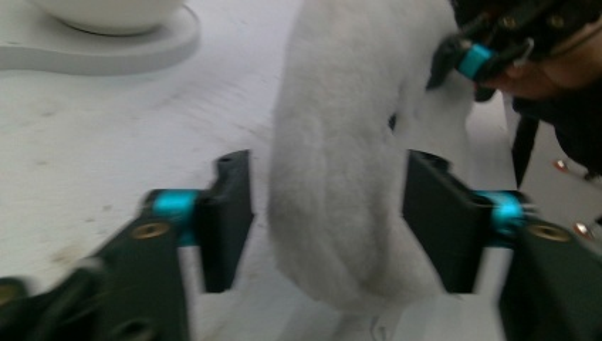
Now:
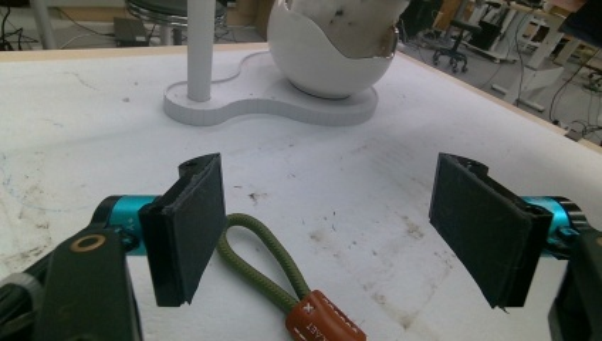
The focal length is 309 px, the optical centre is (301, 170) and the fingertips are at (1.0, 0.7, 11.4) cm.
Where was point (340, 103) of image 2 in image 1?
[142, 39]
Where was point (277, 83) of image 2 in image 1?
[34, 20]
